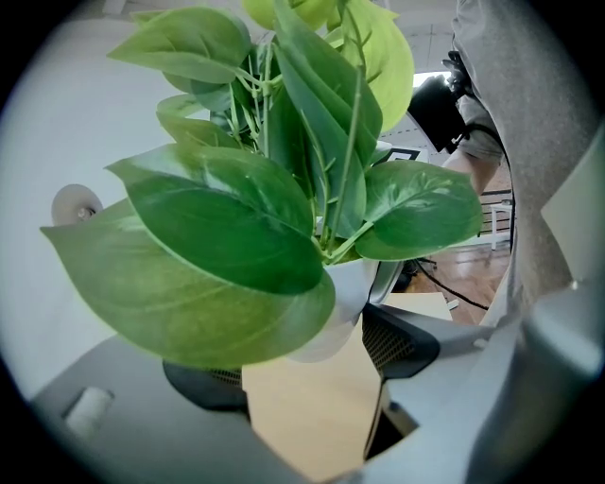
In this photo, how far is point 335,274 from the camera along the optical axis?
6.9 cm

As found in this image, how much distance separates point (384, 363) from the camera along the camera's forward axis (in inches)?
2.12

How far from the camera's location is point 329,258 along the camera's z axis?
2.84 inches

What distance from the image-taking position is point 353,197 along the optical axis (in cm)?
6.8

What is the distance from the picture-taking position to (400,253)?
0.055 metres

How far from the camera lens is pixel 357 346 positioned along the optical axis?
0.839 feet

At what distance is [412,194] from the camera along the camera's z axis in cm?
6.2

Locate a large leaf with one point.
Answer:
(188, 293)

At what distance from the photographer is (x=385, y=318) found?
0.202ft
